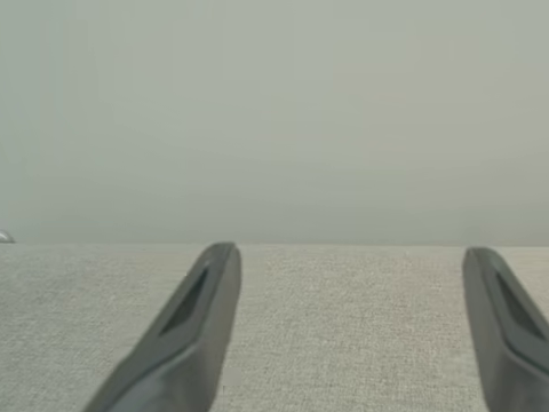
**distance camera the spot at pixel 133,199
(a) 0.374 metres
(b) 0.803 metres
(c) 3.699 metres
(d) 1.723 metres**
b

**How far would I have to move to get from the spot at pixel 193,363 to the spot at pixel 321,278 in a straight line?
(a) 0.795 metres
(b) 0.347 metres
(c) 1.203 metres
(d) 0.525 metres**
b

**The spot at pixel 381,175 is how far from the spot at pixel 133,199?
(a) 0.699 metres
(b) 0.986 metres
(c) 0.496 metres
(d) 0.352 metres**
d

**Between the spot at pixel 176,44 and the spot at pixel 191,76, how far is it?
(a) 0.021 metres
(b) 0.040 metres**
b

